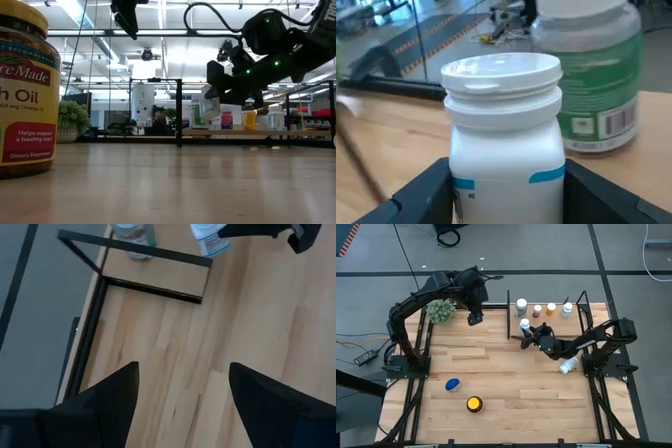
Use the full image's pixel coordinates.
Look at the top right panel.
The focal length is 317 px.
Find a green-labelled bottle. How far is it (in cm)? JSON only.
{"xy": [592, 65], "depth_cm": 17.6}
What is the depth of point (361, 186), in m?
0.326
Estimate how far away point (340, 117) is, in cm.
47.5
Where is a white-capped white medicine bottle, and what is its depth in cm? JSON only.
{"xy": [505, 181], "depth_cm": 9.0}
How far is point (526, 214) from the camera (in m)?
0.093
